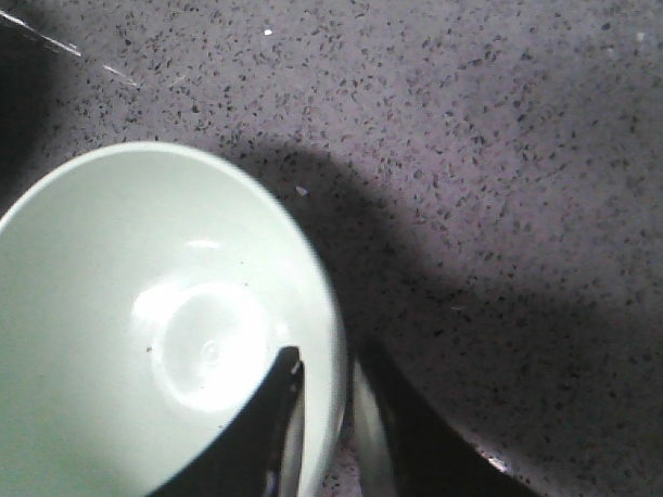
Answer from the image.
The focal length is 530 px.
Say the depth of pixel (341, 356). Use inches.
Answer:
Close to 5.6 inches.
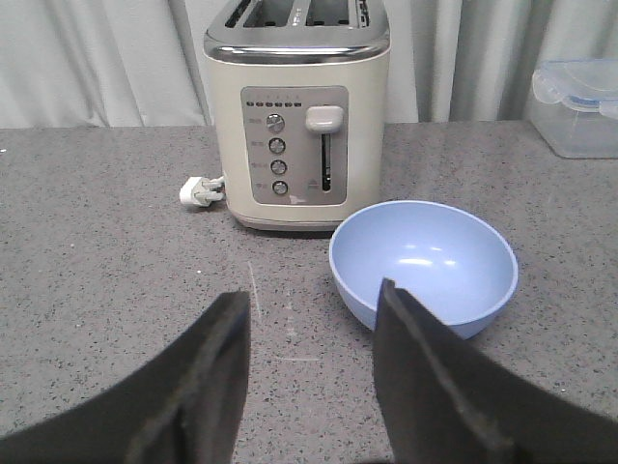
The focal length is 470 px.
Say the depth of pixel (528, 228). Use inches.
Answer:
Close to 17.7 inches.
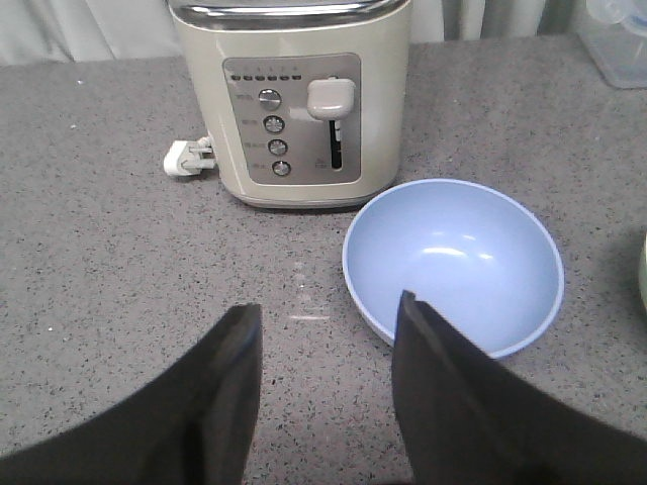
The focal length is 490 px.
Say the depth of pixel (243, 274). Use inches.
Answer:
Close to 14.7 inches.
